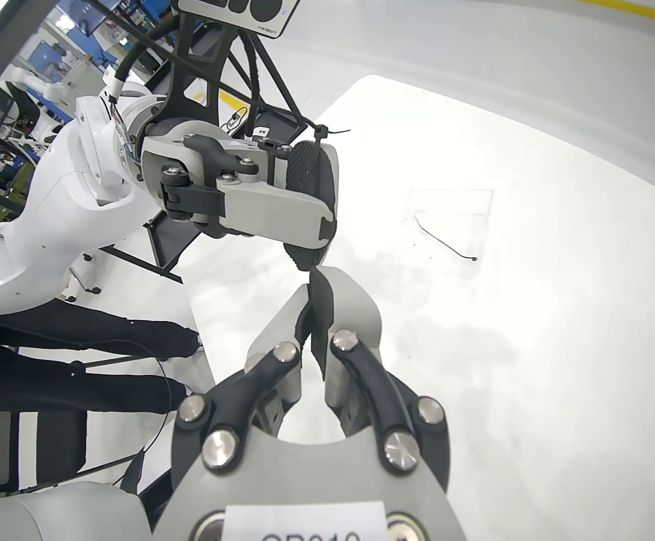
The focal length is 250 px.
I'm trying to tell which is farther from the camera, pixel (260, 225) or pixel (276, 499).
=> Pixel (260, 225)
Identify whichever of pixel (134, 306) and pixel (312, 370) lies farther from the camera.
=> Pixel (134, 306)
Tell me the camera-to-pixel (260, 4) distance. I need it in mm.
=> 118 millimetres
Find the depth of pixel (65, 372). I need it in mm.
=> 683 millimetres
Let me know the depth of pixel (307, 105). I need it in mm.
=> 1587 millimetres
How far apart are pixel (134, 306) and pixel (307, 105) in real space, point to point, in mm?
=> 1728 millimetres
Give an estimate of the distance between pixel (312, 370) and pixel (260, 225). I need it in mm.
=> 261 millimetres
